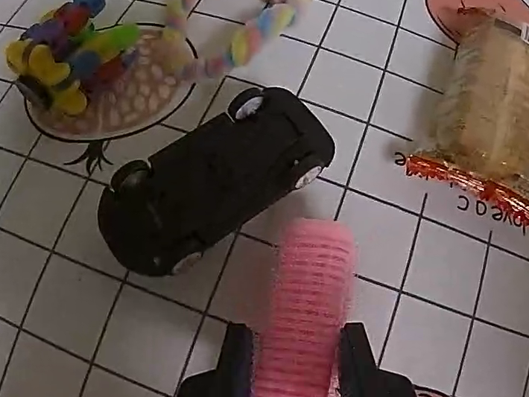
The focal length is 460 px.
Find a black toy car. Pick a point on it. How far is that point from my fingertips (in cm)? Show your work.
Where the fingertips would meet: at (289, 341), depth ≈ 13.1 cm
Black toy car: at (162, 211), depth ≈ 12.8 cm
Ahead = object depth - fingertip depth = 12.8 - 13.1 = -0.3 cm
Right of the fingertips ≈ -3.6 cm
Down from the fingertips ≈ -3.8 cm
Total distance = √(ahead² + right² + down²) = √((-0.3)² + (-3.6)² + (-3.8)²) = 5.2 cm
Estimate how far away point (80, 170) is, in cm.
15.5
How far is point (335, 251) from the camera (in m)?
0.128
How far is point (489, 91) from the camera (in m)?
0.156
